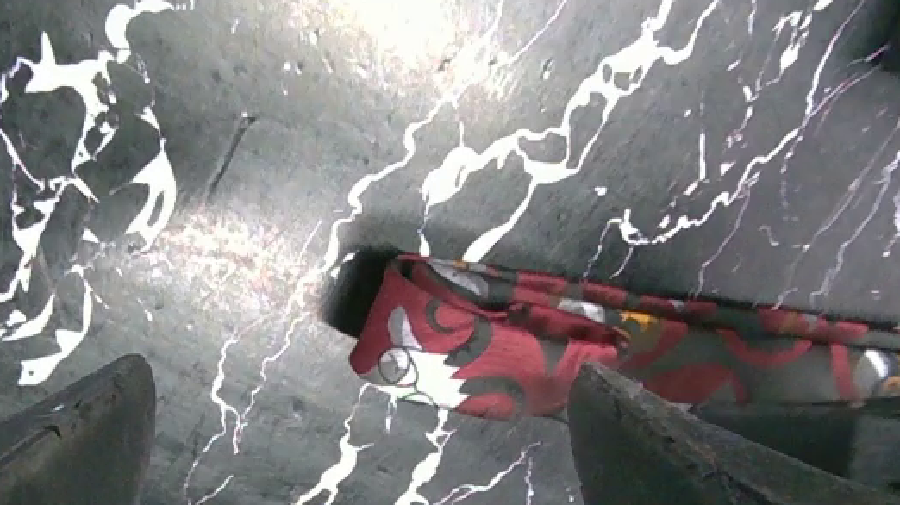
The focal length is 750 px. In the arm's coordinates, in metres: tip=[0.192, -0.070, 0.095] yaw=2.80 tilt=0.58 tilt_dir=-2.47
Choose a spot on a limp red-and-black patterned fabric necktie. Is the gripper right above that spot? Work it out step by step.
Limp red-and-black patterned fabric necktie: at (483, 335)
Where the gripper would land: (271, 244)
Offset right in the picture ≈ 0.050 m
Offset up in the picture ≈ -0.018 m
Picture right, in the arm's axes = (cos(yaw), sin(yaw)) = (cos(2.80), sin(2.80)) = (-0.942, 0.335)
Picture up, in the arm's axes = (-sin(yaw), cos(yaw)) = (-0.335, -0.942)
Move = offset right × picture right + offset up × picture up = 0.050 × (-0.942, 0.335) + (-0.018) × (-0.335, -0.942) = (-0.041, 0.034) m
Target = tip + move = (0.192, -0.070) + (-0.041, 0.034) = (0.151, -0.036) m
Distance to move = √((-0.041)² + 0.034²) = 0.053 m
Lined up (within 0.02 m)? 0.053 ≥ 0.02, so no
